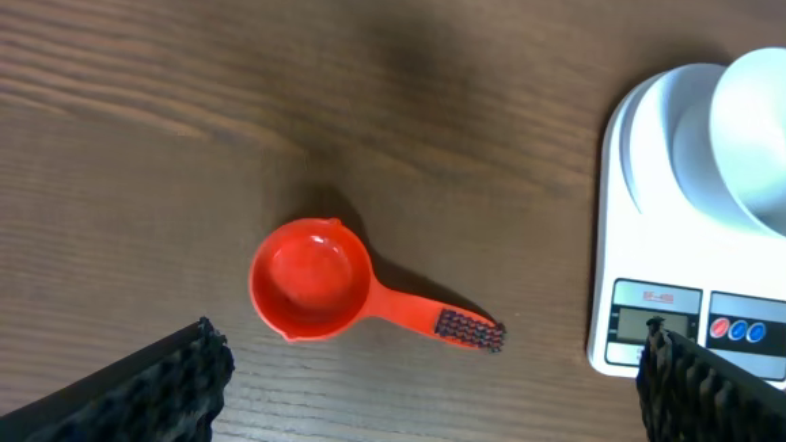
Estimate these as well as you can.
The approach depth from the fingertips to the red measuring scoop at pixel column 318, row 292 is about 14.0 centimetres.
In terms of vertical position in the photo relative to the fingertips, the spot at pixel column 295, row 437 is further down.
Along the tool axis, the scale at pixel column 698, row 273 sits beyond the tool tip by 17.3 centimetres.
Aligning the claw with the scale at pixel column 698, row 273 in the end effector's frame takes 17.6 centimetres right and 10.3 centimetres down.
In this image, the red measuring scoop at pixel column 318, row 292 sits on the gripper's left.
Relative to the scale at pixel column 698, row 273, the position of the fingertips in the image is lower.
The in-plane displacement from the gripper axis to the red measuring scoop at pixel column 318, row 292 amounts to 7.1 centimetres left and 9.3 centimetres down.
